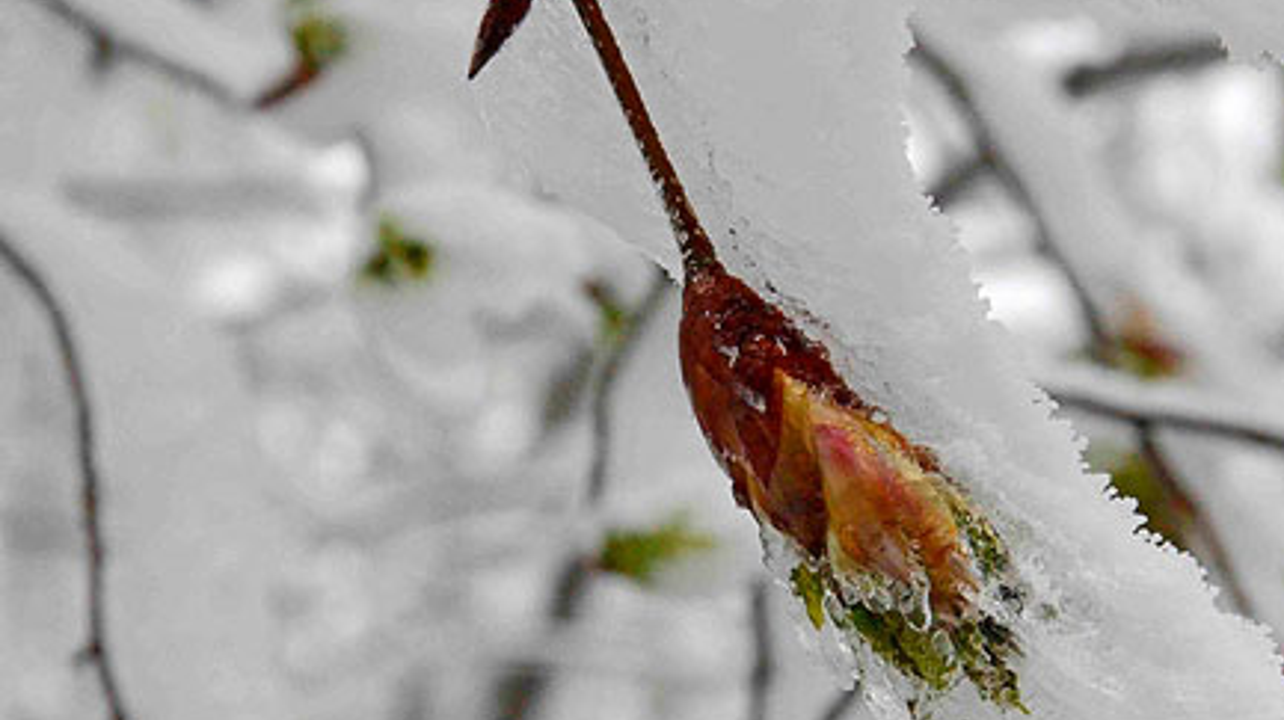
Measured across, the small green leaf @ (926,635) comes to 1.1 centimeters.
